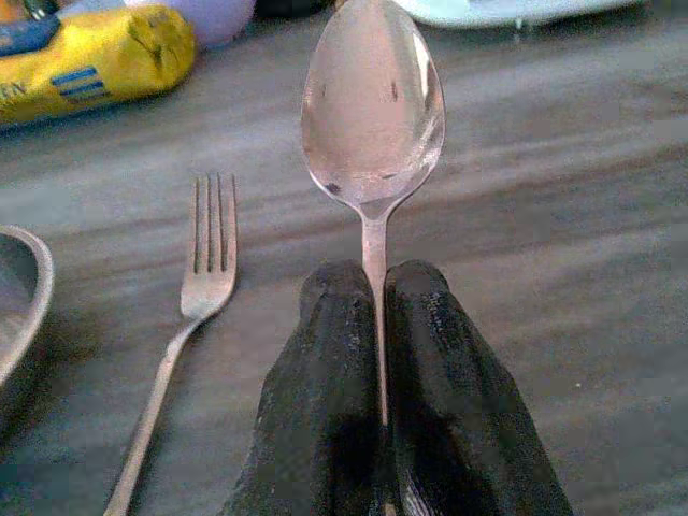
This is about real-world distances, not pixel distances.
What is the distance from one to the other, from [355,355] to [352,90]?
8.1cm

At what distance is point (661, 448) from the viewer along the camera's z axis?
0.10 m

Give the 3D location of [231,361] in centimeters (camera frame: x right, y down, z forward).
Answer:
(-3.6, 3.6, 14.2)

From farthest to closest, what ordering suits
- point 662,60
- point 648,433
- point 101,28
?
1. point 101,28
2. point 662,60
3. point 648,433

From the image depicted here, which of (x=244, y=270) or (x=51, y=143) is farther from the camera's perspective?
(x=51, y=143)

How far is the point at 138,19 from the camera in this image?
1.046 ft

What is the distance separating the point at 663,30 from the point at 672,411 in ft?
0.81

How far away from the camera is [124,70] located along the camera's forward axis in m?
0.32

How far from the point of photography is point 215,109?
0.30 m

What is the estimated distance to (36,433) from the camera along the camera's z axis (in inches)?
5.32

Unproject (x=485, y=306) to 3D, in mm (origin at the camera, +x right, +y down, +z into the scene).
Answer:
(45, 18, 138)

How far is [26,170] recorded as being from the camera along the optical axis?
0.28m

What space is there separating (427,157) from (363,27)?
0.04 meters

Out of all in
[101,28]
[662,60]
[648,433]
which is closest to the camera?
[648,433]

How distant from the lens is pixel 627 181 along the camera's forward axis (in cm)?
16.8

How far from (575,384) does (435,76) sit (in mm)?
92

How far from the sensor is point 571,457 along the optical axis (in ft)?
0.34

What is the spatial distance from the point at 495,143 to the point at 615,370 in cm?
12.1

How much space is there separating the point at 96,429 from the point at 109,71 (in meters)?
0.28

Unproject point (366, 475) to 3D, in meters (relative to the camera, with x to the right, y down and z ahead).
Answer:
(0.003, 0.033, 0.064)

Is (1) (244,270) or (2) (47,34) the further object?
(2) (47,34)

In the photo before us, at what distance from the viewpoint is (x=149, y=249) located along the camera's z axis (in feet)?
0.63

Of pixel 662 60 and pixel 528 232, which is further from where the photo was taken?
pixel 662 60
